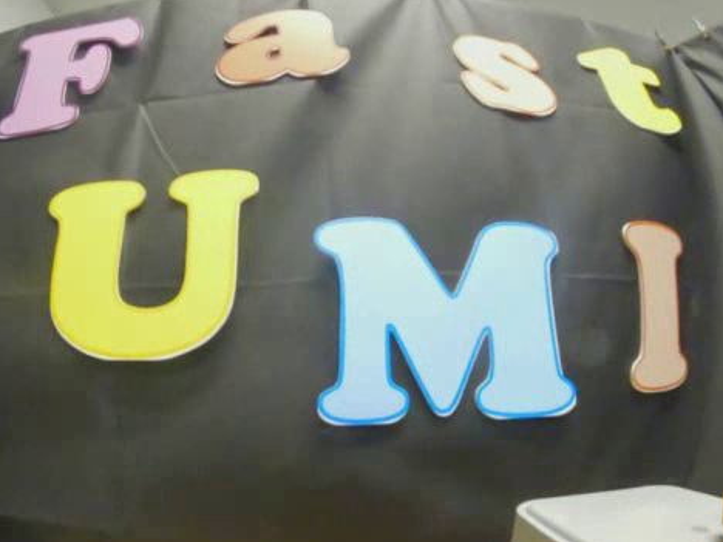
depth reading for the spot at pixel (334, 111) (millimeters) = 807
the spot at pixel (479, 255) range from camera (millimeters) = 754
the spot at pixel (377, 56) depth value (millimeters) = 859
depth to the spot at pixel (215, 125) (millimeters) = 769
